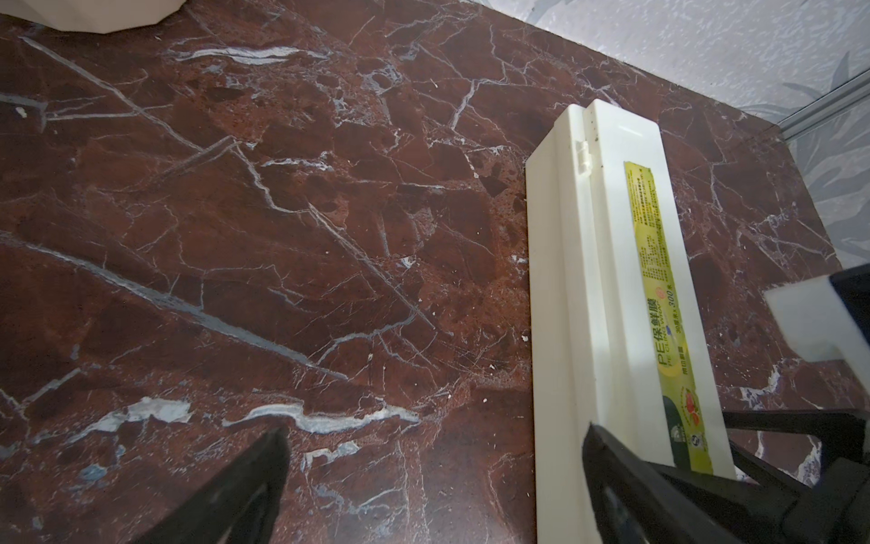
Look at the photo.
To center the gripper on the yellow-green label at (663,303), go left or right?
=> It's right for the yellow-green label at (663,303).
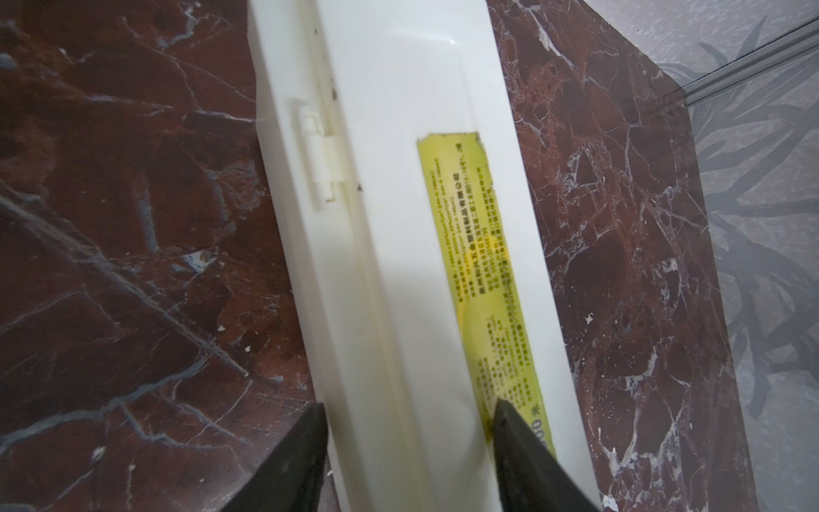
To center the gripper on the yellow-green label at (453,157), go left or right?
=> It's right for the yellow-green label at (453,157).
